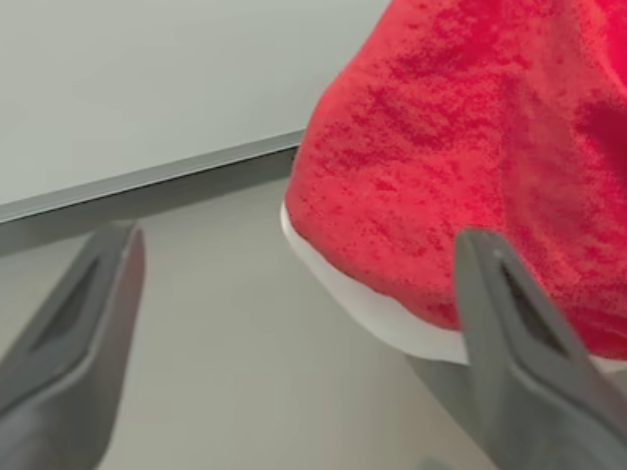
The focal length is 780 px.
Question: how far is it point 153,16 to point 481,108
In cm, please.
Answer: 49.1 centimeters.

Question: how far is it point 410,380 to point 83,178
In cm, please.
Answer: 34.9 centimeters.

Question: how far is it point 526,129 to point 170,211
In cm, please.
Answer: 65.8 centimeters.

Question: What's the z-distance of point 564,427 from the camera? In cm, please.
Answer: 7.6 centimeters.

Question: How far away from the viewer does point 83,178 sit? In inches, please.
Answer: 27.5 inches.

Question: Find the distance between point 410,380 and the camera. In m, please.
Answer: 0.696 meters.

